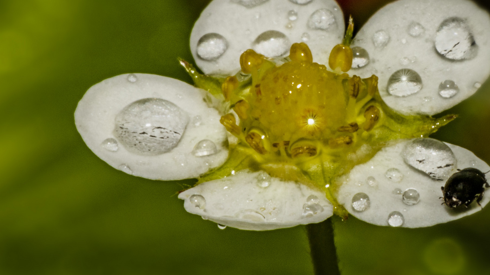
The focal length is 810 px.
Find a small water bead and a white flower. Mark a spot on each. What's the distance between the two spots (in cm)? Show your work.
Small water bead: pixel (150, 126), depth ≈ 3.0 cm
White flower: pixel (306, 108), depth ≈ 3.0 cm
Gap in the image plane ≈ 0.6 cm
Depth gap = 3.0 - 3.0 = 0.0 cm
Straight-line distance = sqrt(gap in the image plane^2 + depth gap^2) = sqrt(0.6^2 + 0.0^2) = 0.6 cm
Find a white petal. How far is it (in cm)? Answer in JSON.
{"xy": [405, 181], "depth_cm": 2.8}
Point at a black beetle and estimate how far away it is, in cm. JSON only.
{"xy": [465, 188], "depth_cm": 2.6}
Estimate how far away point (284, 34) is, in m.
0.032
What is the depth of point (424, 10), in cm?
3.1
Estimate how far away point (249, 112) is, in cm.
3.1
